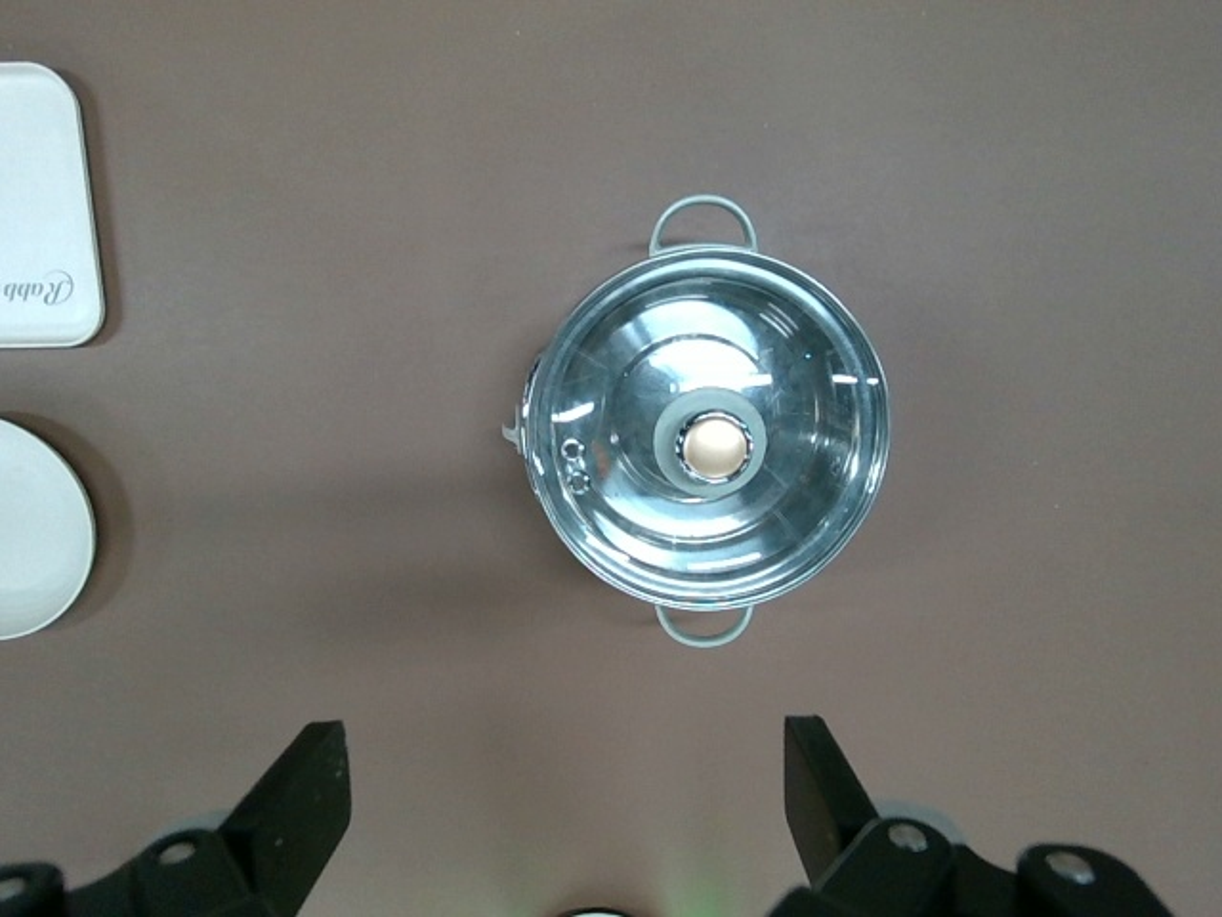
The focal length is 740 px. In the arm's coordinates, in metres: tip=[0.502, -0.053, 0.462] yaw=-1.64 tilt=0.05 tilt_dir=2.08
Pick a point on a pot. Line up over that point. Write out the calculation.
Pot: pixel (711, 446)
Where the gripper would land: (619, 460)
Gap right in the picture ≈ 0.058 m
Gap up in the picture ≈ 0.027 m
Picture right, in the arm's axes = (cos(yaw), sin(yaw)) = (cos(-1.64), sin(-1.64)) = (-0.069, -0.998)
Picture up, in the arm's axes = (-sin(yaw), cos(yaw)) = (0.998, -0.069)
Move = gap right · picture right + gap up · picture up = 0.058 · (-0.069, -0.998) + 0.027 · (0.998, -0.069) = (0.023, -0.060) m
Goal = tip + move = (0.502, -0.053) + (0.023, -0.060) = (0.525, -0.113) m
Distance to move = √(0.023² + (-0.060)²) = 0.064 m
Lined up to begin with (within 0.02 m)? 0.064 ≥ 0.02, so no
